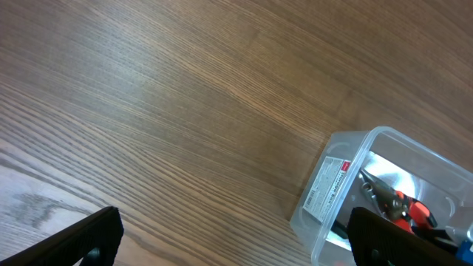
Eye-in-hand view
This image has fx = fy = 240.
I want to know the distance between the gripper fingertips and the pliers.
15.1 in

